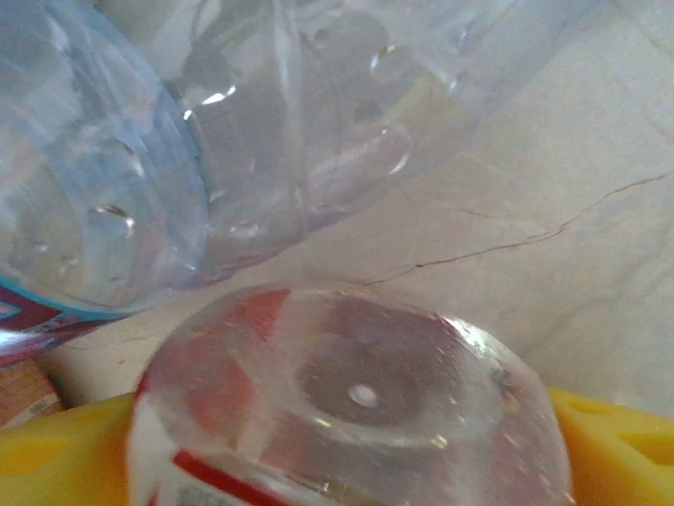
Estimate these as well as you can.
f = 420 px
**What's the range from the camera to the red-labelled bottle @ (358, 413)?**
About 2.3 inches.

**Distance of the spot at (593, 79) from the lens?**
About 3.3 inches.

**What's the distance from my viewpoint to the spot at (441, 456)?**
About 2.1 inches.

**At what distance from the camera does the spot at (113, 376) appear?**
About 5.4 inches.

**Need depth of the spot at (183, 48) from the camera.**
About 4.0 inches.

